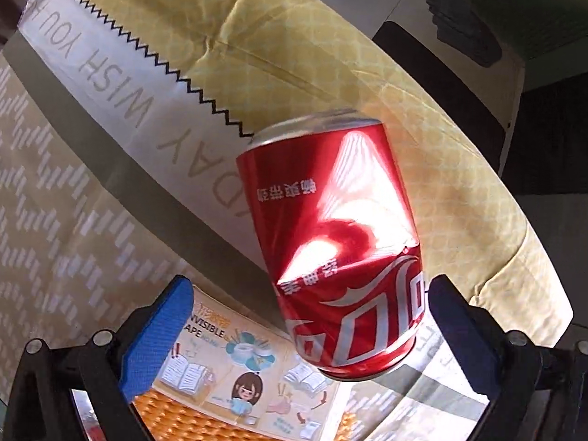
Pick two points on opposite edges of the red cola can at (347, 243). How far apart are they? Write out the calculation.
Actual span ~ 5.8 cm
Opposite edges: (267, 267), (414, 224)
Span in pixels = sqrt((414 - 267)**2 + (267 - 224)**2) = 153 px
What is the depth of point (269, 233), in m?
0.10
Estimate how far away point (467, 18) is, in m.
1.08
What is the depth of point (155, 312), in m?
0.08
